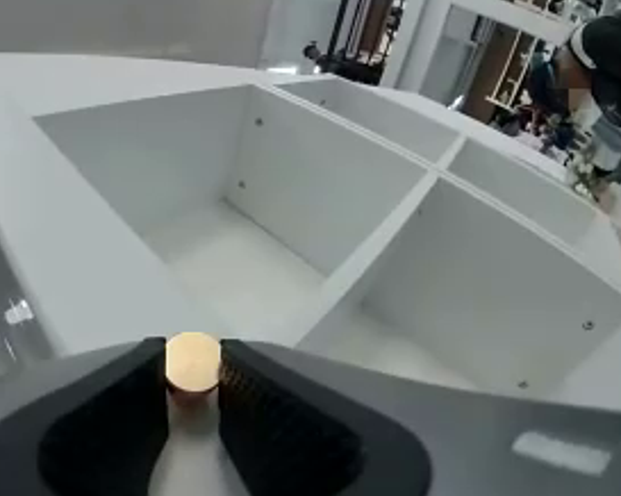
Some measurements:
**Question:** Camera distance of the spot at x=174, y=126 in m? Answer in a sentence.
**Answer:** Its depth is about 0.417 m.

**Question:** The spot at x=419, y=192 is it farther from camera than the spot at x=442, y=221?
**Answer:** no

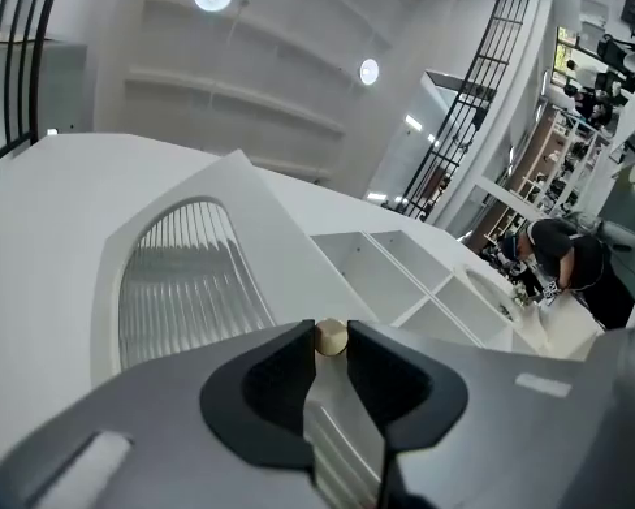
**Question:** Camera distance of the spot at x=367, y=143 in m? Answer in a sentence.
**Answer:** Its depth is about 4.714 m.

**Question:** The spot at x=217, y=126 is it farther from camera than the small brass knob located at x=329, y=337?
**Answer:** yes

